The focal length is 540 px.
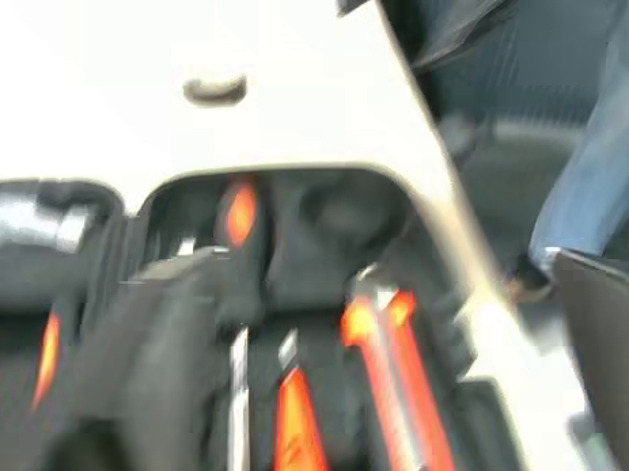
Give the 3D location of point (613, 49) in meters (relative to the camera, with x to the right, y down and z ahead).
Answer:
(0.441, -0.276, 0.762)

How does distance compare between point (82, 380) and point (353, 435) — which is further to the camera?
point (353, 435)

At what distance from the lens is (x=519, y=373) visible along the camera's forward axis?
23.2cm

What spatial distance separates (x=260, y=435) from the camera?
195 mm

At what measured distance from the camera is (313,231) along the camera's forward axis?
27.0 cm

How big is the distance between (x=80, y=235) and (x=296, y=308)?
0.113 metres

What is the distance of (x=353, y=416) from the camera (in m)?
0.198

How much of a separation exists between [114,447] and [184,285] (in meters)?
0.026

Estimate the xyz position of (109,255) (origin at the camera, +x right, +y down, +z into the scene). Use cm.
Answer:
(-9.4, 0.9, 25.0)

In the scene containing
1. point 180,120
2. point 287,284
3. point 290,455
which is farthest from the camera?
point 180,120

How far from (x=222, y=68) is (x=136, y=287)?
0.347 metres

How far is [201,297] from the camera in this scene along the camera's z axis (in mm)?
93

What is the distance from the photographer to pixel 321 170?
0.980 feet

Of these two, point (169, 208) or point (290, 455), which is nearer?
point (290, 455)

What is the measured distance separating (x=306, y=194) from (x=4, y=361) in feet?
0.512

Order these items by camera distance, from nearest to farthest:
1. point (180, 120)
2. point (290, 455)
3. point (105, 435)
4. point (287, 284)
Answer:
1. point (105, 435)
2. point (290, 455)
3. point (287, 284)
4. point (180, 120)

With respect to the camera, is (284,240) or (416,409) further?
(284,240)

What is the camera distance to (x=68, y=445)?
6.4 cm

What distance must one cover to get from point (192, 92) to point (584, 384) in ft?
1.118

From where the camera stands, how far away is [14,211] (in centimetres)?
27.3

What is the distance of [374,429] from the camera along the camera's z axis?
0.198 meters

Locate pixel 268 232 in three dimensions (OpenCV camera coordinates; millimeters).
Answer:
(-23, -1, 270)
